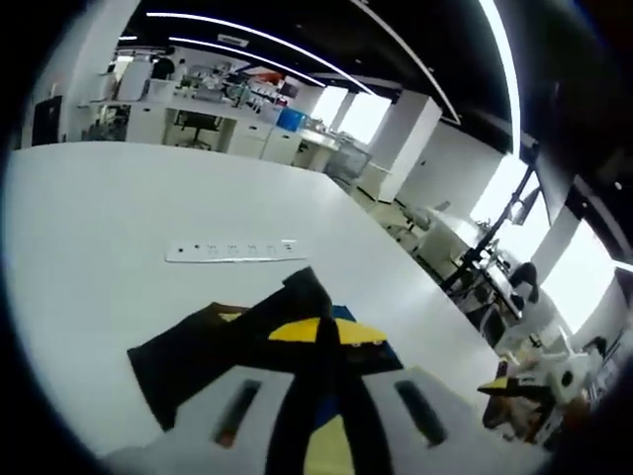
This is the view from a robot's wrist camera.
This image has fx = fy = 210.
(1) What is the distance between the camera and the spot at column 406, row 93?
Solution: About 141.5 inches
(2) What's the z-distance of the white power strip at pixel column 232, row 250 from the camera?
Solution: About 14.8 inches
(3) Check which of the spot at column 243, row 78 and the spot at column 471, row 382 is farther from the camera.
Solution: The spot at column 243, row 78
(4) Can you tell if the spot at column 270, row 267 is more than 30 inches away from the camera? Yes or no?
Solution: No
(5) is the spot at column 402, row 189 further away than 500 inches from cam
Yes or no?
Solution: No
